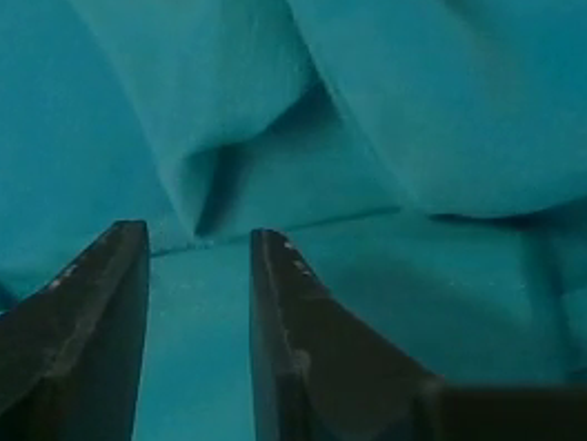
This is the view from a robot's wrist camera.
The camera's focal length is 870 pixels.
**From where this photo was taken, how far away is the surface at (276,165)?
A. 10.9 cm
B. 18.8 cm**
B

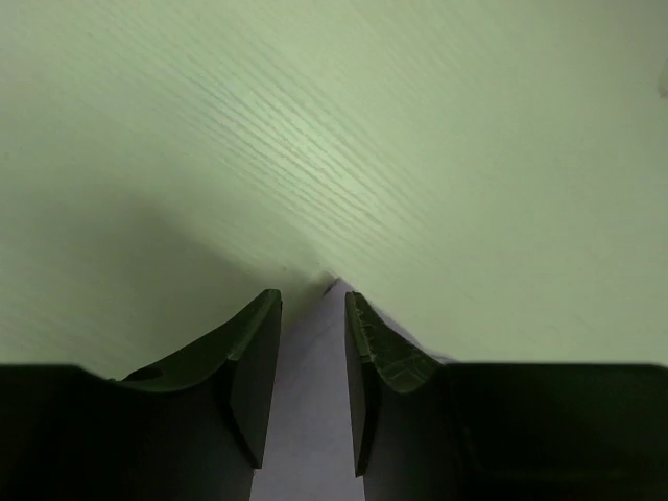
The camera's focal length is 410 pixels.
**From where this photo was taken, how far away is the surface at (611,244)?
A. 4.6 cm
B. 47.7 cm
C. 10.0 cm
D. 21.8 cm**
D

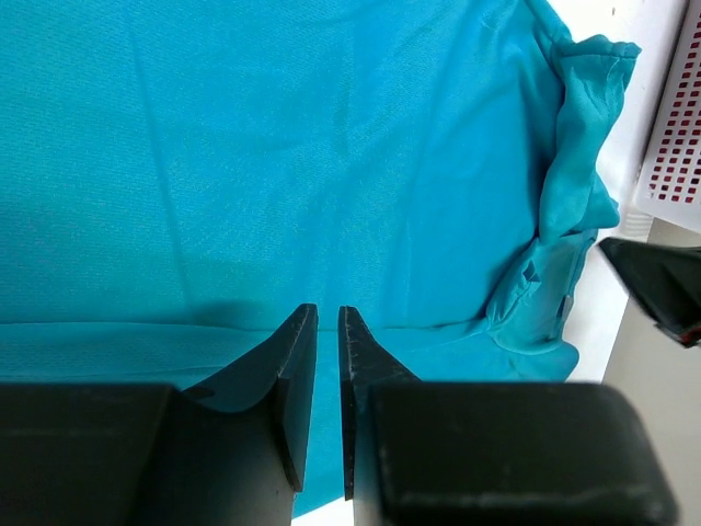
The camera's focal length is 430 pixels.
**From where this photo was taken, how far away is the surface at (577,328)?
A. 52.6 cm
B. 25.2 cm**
A

